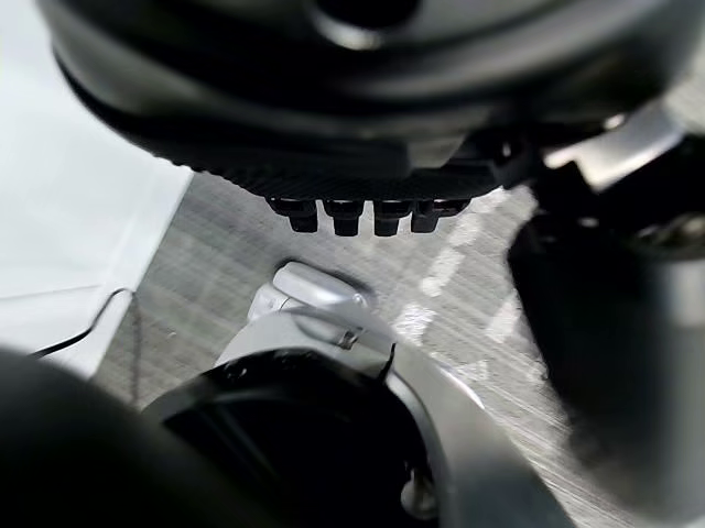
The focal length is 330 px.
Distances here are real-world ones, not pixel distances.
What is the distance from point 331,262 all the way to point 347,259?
36 mm

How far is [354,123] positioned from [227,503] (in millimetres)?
84

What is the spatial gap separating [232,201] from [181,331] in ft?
1.127

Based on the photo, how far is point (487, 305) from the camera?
0.674m

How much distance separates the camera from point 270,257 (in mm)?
702

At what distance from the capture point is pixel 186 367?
0.806m

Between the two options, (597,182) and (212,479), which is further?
(212,479)

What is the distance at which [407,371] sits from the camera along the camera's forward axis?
0.111 metres

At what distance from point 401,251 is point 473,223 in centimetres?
14.9

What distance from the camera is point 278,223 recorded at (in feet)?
2.246

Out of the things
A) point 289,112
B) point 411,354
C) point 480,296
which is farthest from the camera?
point 480,296

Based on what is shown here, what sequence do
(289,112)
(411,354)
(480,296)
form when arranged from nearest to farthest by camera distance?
1. (289,112)
2. (411,354)
3. (480,296)

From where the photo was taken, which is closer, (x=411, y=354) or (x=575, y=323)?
(x=575, y=323)

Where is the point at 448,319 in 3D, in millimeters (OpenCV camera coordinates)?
(168, 83, 690)

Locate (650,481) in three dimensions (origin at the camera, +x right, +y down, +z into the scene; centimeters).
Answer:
(4.3, 3.1, 5.0)

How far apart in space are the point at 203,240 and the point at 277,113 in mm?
769

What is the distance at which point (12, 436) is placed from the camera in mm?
62

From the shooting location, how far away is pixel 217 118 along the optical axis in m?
0.043

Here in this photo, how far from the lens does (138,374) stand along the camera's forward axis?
0.845m

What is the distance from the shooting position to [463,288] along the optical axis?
672 mm

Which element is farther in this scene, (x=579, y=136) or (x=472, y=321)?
(x=472, y=321)

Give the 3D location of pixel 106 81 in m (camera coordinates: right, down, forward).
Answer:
(-0.033, -0.025, 0.041)

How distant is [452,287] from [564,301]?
0.642 meters
